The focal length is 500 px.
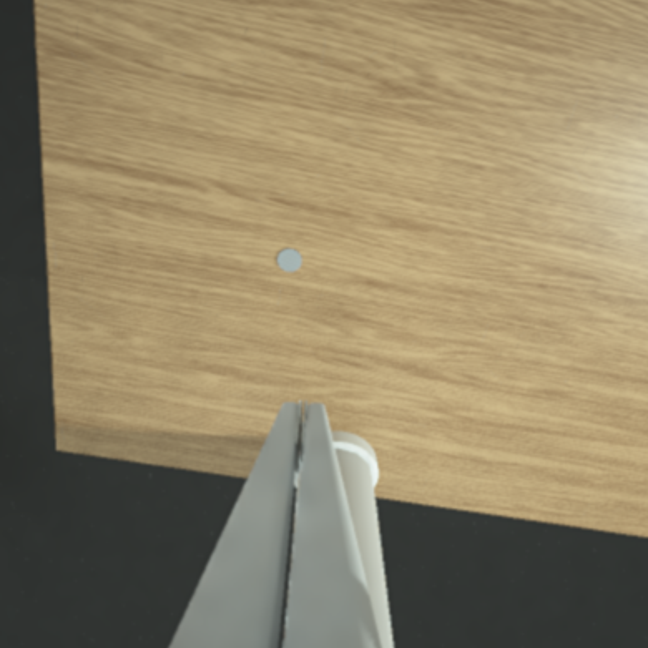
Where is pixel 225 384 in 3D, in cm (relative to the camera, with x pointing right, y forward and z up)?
(-9.7, 48.9, -5.9)

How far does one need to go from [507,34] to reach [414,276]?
0.192 metres

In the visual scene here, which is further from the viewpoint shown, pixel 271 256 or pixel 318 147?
pixel 271 256

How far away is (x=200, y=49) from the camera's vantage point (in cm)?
35.9

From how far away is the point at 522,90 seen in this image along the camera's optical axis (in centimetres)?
37.1

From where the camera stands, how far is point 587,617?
2.160 metres

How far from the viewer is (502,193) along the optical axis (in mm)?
405

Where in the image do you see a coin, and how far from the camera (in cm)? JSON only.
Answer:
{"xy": [289, 260], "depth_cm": 42.9}

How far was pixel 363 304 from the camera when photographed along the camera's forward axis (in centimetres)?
45.1

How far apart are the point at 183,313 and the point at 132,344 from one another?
0.203ft

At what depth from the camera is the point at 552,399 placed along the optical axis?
498 mm

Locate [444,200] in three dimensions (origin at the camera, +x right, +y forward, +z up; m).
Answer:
(0.099, 0.408, 0.102)

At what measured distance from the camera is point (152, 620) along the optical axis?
215.9 centimetres

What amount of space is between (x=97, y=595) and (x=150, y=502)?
61.4 centimetres

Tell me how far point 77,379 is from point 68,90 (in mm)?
260

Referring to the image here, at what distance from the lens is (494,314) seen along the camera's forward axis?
0.455 meters
